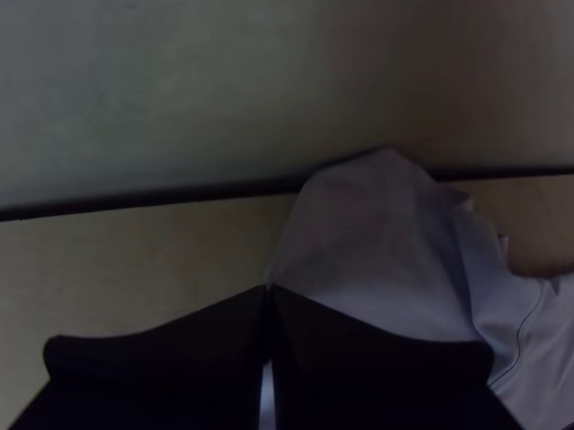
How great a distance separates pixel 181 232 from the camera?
0.156 meters

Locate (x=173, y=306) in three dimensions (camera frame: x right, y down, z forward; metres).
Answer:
(-0.053, 0.043, 0.141)

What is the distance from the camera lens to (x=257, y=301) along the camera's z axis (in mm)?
83

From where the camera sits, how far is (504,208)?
0.620ft

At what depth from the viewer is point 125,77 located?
10.7 cm

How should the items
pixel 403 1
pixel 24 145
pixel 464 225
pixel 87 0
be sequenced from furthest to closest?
1. pixel 464 225
2. pixel 24 145
3. pixel 403 1
4. pixel 87 0

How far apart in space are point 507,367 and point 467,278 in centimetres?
6.4

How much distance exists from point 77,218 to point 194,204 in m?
0.069

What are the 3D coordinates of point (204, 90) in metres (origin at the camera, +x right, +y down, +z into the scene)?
(-0.033, -0.051, 0.123)

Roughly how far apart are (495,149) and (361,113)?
12.7 cm

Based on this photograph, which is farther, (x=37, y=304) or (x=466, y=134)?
(x=466, y=134)

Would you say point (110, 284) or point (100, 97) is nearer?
point (100, 97)

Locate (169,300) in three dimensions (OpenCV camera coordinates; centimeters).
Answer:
(-5.5, 4.1, 14.1)

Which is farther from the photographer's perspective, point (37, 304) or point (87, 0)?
point (37, 304)

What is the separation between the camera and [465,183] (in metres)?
0.192

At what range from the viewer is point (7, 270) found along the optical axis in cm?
13.1

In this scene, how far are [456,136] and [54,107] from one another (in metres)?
0.220

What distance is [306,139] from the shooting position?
0.164 metres

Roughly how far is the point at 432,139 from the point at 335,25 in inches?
4.15

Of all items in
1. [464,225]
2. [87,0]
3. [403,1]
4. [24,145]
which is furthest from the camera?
[464,225]

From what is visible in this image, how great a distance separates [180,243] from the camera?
0.504 ft

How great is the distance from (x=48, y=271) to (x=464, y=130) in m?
0.255

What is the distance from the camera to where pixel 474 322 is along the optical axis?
0.502 ft
